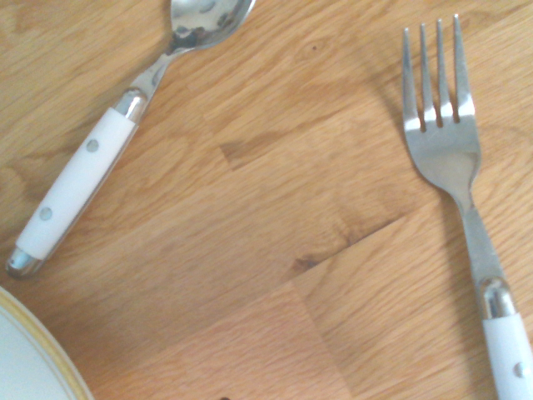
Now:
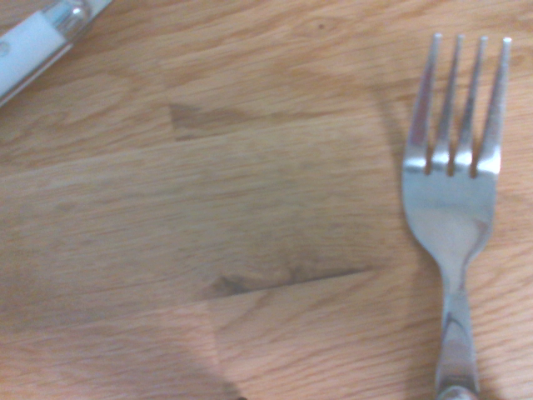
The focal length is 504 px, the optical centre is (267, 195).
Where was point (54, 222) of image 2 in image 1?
[165, 260]
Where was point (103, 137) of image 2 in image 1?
[177, 187]
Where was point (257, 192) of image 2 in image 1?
[303, 188]
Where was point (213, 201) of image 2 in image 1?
[274, 205]
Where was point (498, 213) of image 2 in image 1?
[482, 143]
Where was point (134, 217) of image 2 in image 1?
[221, 237]
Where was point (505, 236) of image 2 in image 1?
[492, 157]
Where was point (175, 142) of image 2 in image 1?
[230, 172]
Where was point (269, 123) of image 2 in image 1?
[293, 135]
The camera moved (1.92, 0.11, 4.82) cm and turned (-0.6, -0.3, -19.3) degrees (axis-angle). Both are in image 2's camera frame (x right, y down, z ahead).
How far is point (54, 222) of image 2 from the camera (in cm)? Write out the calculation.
Match in image 1: (165, 260)
Lens distortion: small
Corrected for the turn = (165, 260) rotated by (0.6, 0.3, 19.3) degrees = (153, 218)
Disparity in x = 153 - 54 = 99 px
Pixels from centre = 153 - 267 = -114 px
Depth = (focal length · move right - pixels from centre · move ahead) / disparity = (504 · 1.92 - (-114) · 4.82) / 99 = (967.68 - (-549.48)) / 99 = 1517.16 / 99 = 15.3 cm
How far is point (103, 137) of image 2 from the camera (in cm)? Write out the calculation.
Match in image 1: (177, 187)
Lens distortion: small
Corrected for the turn = (177, 187) rotated by (0.6, 0.3, 19.3) degrees = (188, 153)
Disparity in x = 188 - 103 = 85 px
Pixels from centre = 188 - 267 = -79 px
Depth = (focal length · move right - pixels from centre · move ahead) / disparity = (504 · 1.92 - (-79) · 4.82) / 85 = (967.68 - (-380.78)) / 85 = 1348.46 / 85 = 15.9 cm
